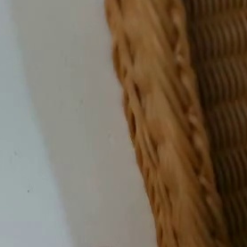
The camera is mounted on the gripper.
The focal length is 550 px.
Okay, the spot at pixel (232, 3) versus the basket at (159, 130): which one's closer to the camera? the basket at (159, 130)
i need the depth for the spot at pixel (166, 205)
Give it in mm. 263 mm
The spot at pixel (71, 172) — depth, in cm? 27.5 cm
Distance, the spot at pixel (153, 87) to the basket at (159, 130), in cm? 2.0 cm
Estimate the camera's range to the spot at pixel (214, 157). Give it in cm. 31.1 cm
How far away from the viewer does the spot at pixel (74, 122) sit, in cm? 27.6 cm
